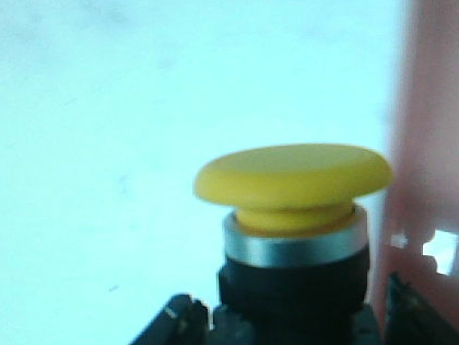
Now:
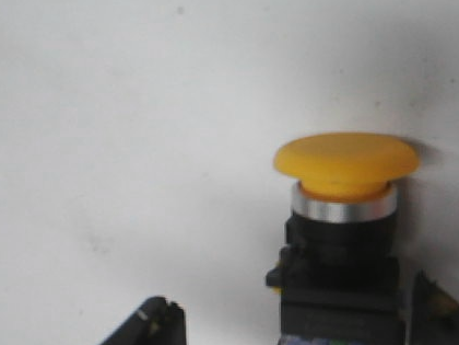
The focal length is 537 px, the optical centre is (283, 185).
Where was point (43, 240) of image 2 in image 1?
out of view
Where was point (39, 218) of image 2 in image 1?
out of view
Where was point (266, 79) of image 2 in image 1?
[16, 180]
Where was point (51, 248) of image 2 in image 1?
out of view
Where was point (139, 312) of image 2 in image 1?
on the gripper
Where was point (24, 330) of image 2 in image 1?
out of view
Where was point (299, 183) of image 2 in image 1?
moved
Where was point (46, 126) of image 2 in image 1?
out of view
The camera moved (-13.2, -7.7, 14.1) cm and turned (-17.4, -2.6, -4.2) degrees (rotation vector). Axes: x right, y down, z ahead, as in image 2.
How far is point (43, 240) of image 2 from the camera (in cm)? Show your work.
Same point in image 1: out of view, so can't triangulate
Estimated depth ≈ 19.5 cm
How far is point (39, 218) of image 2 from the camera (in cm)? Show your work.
Same point in image 1: out of view, so can't triangulate
Estimated depth ≈ 19.3 cm
